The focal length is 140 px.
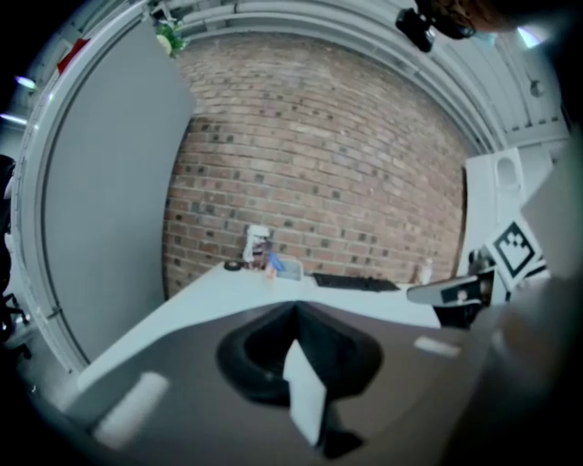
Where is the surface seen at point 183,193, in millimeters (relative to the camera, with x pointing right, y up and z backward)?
(-519, 191, -540)

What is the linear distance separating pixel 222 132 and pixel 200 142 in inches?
4.70

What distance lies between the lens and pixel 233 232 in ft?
1.91

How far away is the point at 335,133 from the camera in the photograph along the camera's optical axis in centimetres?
58.1

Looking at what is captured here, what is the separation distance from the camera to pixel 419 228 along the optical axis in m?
0.69

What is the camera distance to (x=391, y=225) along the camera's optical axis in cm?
65.8

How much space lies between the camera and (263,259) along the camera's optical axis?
60.7cm

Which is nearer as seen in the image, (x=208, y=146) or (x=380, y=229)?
(x=208, y=146)

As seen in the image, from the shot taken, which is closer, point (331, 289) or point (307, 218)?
point (331, 289)

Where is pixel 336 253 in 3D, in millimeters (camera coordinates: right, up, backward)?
(211, -97, -639)

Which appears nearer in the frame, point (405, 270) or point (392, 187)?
point (392, 187)

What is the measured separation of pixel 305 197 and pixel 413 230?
2.287 feet

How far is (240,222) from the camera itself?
0.58m

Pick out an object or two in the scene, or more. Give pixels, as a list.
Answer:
- container (287, 271)

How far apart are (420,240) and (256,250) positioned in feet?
3.21

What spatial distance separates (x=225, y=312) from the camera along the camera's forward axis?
10.85 inches

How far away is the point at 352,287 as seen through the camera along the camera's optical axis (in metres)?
0.52

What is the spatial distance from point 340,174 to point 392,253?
0.53 m
